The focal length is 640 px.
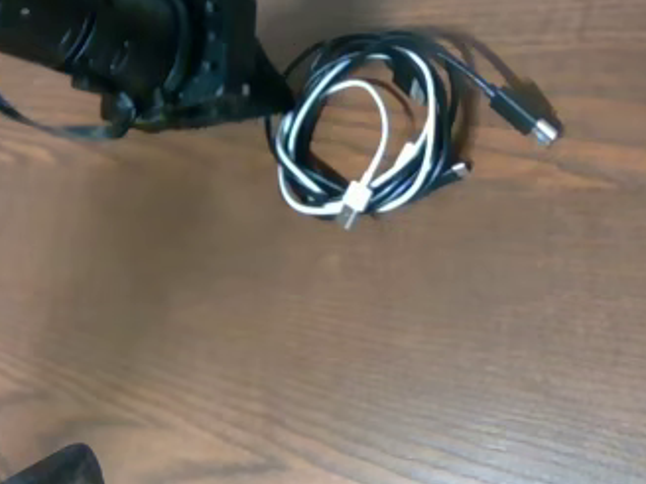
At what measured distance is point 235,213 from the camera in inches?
17.63

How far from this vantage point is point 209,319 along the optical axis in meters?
0.44

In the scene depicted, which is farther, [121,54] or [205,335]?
[205,335]

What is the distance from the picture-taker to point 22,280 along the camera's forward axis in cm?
55.6

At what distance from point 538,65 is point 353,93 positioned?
0.12 metres

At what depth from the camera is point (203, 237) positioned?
45.8 centimetres

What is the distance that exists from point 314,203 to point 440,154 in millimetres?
90

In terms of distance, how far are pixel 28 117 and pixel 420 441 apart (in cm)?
46.5

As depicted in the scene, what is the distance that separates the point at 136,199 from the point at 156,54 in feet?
0.63

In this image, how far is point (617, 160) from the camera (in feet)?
1.03

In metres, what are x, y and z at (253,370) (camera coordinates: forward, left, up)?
(0.409, 0.043, -0.082)

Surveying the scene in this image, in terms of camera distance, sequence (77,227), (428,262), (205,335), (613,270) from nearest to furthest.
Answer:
(613,270)
(428,262)
(205,335)
(77,227)

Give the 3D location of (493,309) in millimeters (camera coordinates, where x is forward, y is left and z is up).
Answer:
(333, -91, -36)

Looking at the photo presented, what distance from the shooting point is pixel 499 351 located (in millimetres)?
326

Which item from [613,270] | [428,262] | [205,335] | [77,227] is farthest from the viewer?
[77,227]

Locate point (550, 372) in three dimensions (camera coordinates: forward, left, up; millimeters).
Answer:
(309, -115, -66)

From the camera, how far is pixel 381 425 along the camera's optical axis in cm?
35.3

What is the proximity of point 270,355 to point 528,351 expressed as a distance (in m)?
0.16

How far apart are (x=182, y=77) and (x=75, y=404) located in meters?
0.27

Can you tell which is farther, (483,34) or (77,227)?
(77,227)

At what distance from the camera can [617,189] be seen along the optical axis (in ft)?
1.02

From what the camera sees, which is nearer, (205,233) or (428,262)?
(428,262)

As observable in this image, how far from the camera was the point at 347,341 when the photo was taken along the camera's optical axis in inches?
14.85
